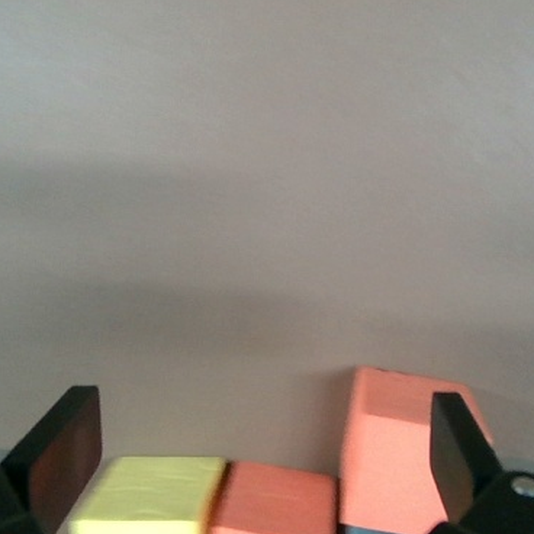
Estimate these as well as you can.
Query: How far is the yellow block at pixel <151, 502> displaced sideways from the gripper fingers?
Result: 2.7 in to the left
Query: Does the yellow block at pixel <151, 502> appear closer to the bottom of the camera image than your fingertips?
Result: yes
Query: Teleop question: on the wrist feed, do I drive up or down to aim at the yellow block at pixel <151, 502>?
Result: down
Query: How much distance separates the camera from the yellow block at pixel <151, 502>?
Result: 11.6 in
